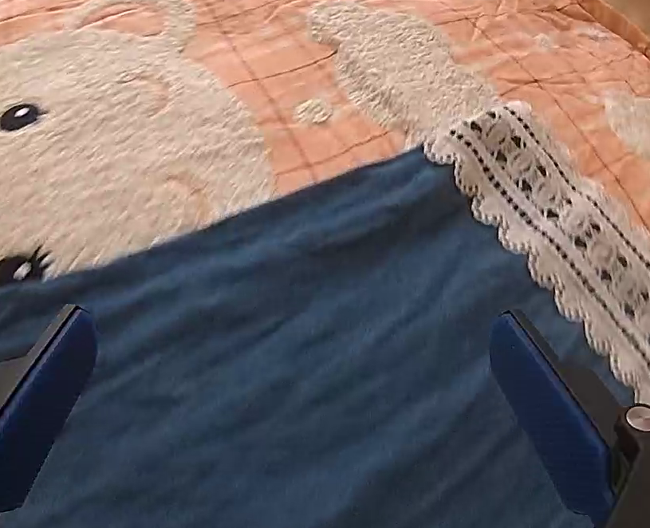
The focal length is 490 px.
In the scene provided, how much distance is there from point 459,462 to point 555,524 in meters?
0.047

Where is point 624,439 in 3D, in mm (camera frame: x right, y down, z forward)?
(52, 33, 70)

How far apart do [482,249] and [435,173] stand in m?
0.040

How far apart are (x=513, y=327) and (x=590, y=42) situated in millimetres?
308

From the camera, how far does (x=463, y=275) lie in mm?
193

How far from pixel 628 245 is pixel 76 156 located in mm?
278

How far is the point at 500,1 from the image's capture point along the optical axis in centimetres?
32.4

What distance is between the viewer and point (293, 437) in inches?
6.30

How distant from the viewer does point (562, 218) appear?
201 millimetres

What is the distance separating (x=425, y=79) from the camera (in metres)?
0.273

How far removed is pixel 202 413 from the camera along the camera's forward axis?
0.535 feet

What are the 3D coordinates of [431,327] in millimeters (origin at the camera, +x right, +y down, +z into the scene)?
(40, 24, 181)

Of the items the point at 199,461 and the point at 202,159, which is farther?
the point at 202,159

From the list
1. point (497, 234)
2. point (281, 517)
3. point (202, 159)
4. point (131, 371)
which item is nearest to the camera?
point (281, 517)

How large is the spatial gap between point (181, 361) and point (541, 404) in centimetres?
12.5

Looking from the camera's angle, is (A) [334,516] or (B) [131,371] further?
(B) [131,371]

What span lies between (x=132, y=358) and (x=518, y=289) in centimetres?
15.2

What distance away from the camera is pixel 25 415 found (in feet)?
0.250

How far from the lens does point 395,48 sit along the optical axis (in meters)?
0.287

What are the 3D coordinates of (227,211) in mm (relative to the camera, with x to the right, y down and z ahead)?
(-45, -24, 223)

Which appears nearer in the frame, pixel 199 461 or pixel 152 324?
pixel 199 461

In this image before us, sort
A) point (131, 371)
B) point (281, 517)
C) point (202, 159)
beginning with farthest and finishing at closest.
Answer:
point (202, 159) > point (131, 371) > point (281, 517)

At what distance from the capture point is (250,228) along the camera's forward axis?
0.662 feet
